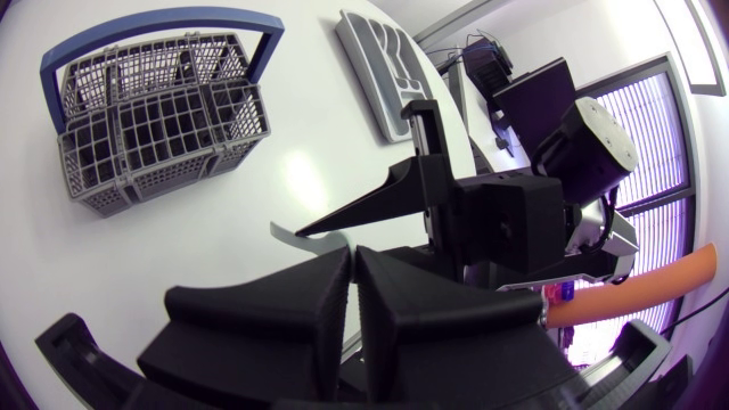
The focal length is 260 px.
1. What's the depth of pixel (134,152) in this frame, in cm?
The depth is 16.1 cm.
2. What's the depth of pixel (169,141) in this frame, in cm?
The depth is 18.6 cm.
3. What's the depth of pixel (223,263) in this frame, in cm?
The depth is 29.3 cm.
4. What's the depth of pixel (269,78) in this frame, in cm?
The depth is 41.1 cm.
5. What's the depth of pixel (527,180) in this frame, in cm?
The depth is 10.5 cm.
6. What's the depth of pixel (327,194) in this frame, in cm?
The depth is 43.1 cm.
